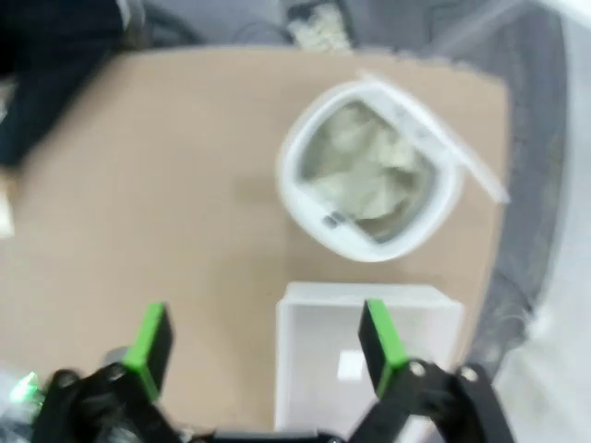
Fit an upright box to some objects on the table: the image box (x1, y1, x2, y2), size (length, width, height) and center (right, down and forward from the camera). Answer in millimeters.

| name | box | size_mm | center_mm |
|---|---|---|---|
| white plastic bin | [277, 76, 509, 262] | [279, 146, 138] | [127, -64, 313] |
| white round trash can | [277, 78, 509, 262] | [283, 141, 136] | [128, -34, 322] |

